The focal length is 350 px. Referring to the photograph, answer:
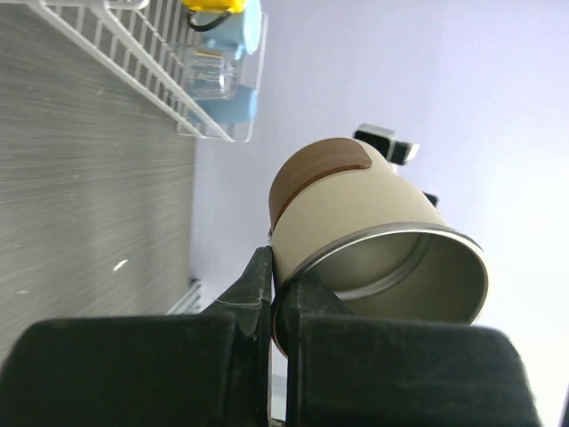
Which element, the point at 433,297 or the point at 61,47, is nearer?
the point at 433,297

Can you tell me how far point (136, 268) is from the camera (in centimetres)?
56.8

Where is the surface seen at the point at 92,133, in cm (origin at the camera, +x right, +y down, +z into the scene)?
(-23.7, -10.0, 42.6)

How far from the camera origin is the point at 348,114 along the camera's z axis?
773mm

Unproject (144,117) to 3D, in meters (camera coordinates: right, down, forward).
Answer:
(-0.219, -0.151, 0.539)

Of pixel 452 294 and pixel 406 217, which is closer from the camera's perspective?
pixel 406 217

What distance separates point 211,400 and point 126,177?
535 millimetres

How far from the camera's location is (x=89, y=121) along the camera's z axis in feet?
1.365

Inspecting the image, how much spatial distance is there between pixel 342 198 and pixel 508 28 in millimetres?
817

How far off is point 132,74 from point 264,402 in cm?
53.0

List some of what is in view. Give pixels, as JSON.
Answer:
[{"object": "clear glass", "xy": [209, 76]}]

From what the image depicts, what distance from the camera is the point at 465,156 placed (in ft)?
2.481

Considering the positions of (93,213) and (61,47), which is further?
(93,213)

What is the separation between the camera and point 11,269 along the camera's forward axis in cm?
33.2

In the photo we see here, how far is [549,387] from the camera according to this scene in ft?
2.729

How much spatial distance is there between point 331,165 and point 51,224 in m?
0.363

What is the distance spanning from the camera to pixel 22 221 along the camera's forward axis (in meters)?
0.339

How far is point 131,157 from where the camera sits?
516 millimetres
